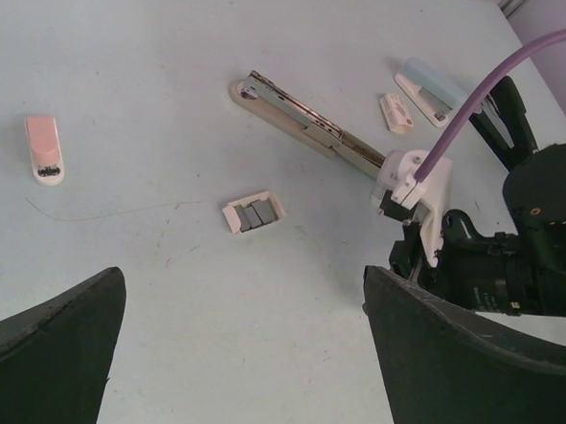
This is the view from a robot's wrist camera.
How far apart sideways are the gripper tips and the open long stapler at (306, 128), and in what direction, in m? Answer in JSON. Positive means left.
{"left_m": -0.074}

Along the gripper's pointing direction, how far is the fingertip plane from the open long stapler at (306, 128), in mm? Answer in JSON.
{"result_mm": 328}

